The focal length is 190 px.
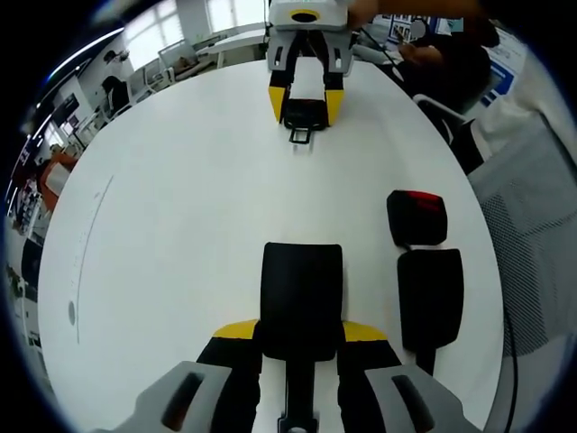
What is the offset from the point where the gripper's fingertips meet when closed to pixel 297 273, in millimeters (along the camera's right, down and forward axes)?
(-3, -35, -14)

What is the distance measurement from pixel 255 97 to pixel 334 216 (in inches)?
9.75

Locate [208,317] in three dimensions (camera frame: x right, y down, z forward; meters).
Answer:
(-0.067, 0.065, 0.123)

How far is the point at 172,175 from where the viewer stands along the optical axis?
0.612 ft

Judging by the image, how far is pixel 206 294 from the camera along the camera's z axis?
13.1 centimetres

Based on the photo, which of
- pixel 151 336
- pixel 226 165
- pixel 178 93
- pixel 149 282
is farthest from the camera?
pixel 178 93

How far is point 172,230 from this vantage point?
6.12 inches

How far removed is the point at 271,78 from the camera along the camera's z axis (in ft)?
0.567

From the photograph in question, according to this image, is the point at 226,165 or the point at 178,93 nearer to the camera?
the point at 226,165

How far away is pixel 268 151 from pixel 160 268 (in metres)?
0.161

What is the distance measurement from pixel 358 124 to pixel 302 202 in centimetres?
14.4

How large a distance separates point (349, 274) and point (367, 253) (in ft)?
0.076

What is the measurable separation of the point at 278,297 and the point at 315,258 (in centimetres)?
3.0

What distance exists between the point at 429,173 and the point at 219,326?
0.258 meters

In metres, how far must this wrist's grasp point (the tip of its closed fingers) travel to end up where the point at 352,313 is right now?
0.036

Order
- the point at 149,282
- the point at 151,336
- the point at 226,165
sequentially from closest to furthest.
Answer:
the point at 151,336 → the point at 149,282 → the point at 226,165

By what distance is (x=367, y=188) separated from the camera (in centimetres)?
16.7

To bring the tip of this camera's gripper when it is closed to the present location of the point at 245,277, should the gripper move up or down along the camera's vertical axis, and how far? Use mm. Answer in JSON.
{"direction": "up", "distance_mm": 24}

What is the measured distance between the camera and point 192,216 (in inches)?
6.34

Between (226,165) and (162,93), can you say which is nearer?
(226,165)

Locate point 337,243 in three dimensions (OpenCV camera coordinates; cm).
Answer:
(3.2, 1.0, 14.5)

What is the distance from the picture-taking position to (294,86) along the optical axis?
0.878ft

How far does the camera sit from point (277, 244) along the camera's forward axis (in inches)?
4.25

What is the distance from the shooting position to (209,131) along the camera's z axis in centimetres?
21.8

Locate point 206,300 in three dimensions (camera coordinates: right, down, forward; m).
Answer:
(-0.070, 0.054, 0.129)

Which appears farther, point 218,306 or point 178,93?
point 178,93

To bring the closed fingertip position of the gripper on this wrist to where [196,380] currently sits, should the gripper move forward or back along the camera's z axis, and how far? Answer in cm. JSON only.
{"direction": "back", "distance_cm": 6.8}
